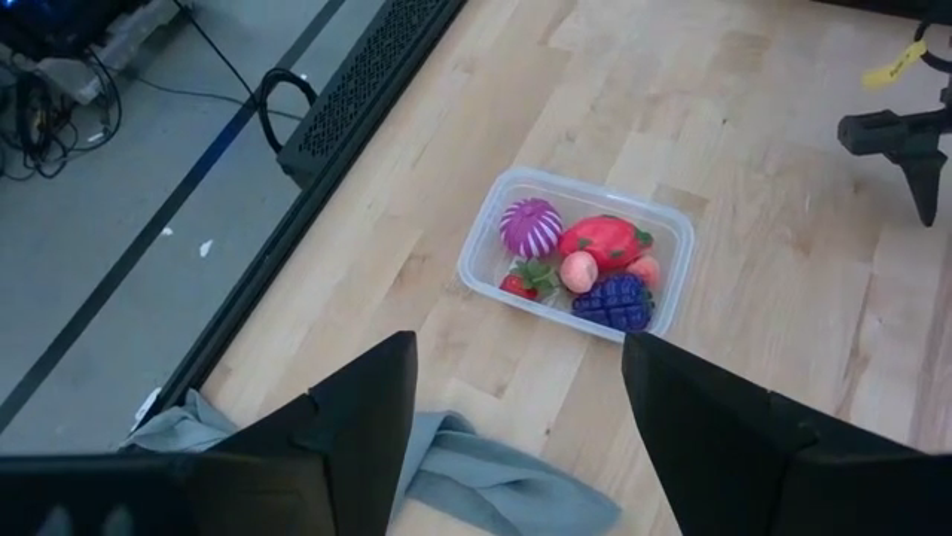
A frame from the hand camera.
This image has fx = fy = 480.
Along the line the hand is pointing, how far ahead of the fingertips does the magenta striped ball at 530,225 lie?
30.6cm
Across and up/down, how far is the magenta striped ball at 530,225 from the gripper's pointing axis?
3.2cm right, 4.8cm down
